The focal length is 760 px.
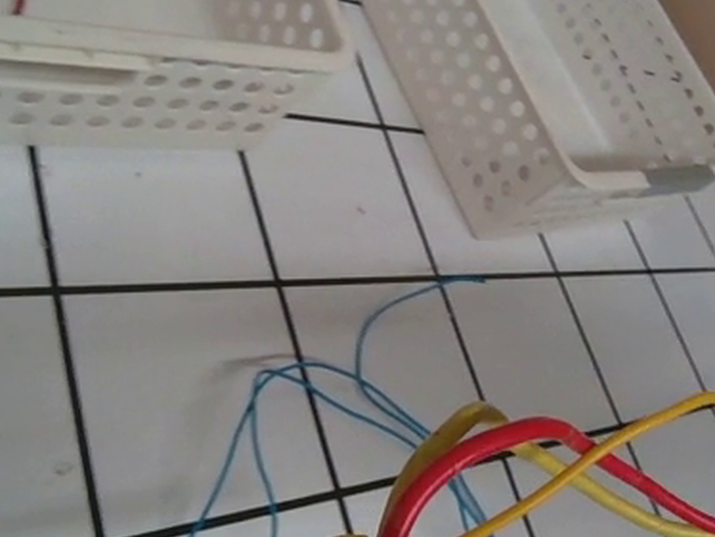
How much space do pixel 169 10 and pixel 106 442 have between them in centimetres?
23.1

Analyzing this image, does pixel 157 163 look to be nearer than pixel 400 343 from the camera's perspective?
Yes

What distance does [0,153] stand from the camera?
311 mm

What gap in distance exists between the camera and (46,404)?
272 mm

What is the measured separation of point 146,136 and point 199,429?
13.3 cm

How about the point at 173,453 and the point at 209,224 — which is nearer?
the point at 173,453

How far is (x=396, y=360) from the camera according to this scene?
36.9 centimetres

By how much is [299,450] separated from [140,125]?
6.09 inches

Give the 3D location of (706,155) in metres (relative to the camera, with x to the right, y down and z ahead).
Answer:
(0.245, -0.079, 0.530)

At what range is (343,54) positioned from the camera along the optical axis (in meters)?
0.324

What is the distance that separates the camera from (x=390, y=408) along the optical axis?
0.353 meters

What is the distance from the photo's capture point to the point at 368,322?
1.216 ft

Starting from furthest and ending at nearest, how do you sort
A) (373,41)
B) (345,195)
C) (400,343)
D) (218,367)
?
(373,41), (345,195), (400,343), (218,367)

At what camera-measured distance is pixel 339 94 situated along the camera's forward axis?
1.448ft

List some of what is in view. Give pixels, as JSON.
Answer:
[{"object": "blue cable", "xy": [255, 415]}, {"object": "red cable", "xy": [635, 478]}, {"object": "yellow cable", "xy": [658, 417]}]

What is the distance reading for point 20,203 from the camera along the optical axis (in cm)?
30.4

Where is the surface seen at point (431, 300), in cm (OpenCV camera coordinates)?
(3.9, 1.7, 40.0)

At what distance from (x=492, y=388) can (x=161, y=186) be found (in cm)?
19.4
